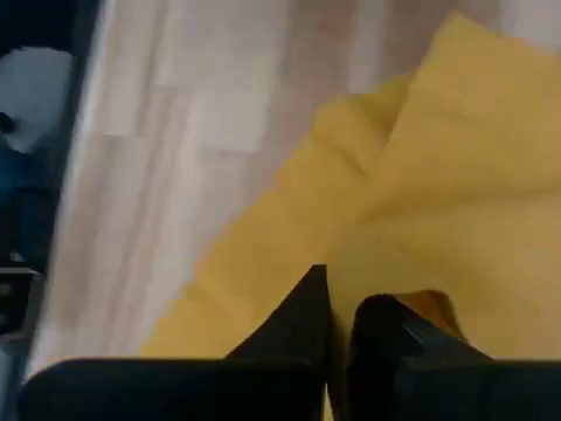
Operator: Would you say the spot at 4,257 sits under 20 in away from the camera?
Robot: Yes.
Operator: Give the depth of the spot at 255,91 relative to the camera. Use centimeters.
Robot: The camera is 24 cm from the spot at 255,91.
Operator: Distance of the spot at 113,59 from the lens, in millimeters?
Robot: Its depth is about 272 mm.
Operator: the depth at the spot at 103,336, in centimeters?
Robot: Roughly 25 cm from the viewpoint.
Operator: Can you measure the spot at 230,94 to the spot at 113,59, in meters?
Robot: Estimated: 0.10 m.
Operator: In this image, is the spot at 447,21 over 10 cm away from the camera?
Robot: Yes.
